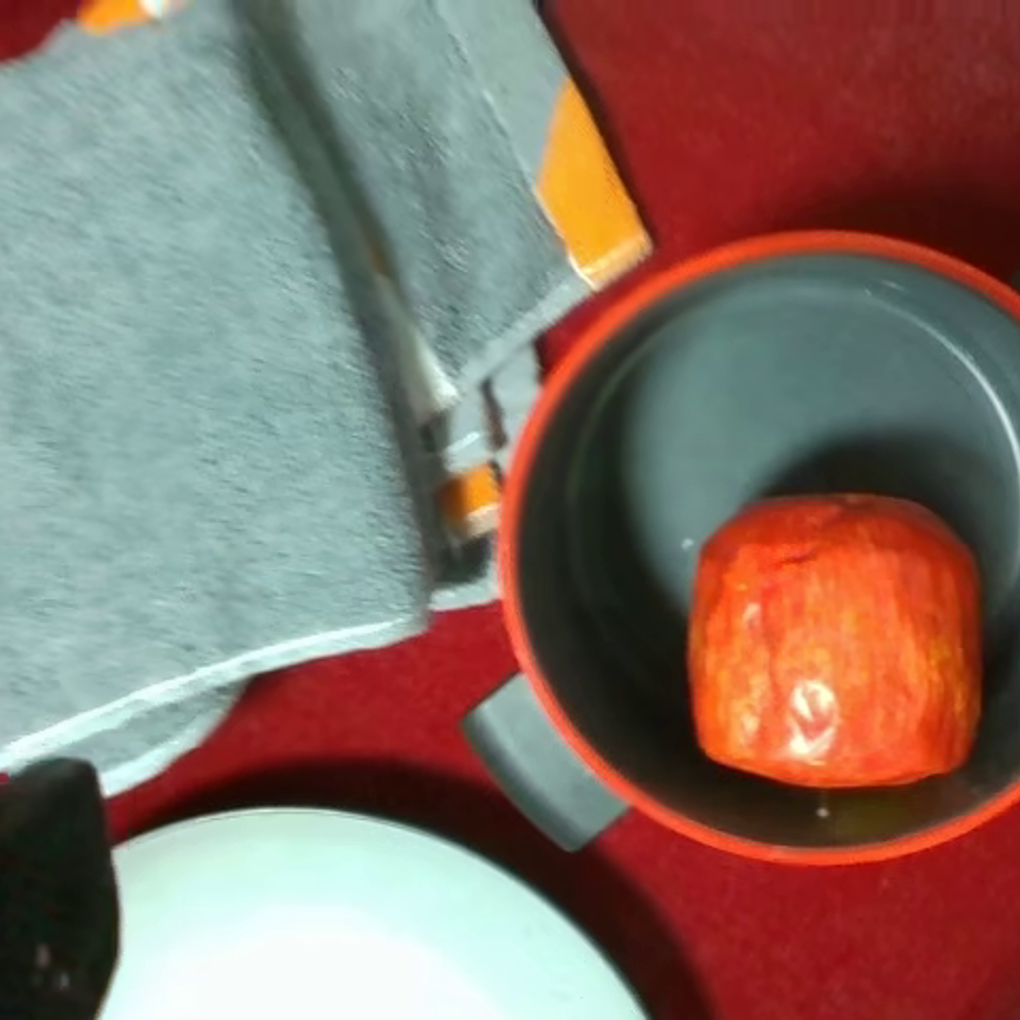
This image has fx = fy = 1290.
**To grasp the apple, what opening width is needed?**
That'd be about 6.7 cm.

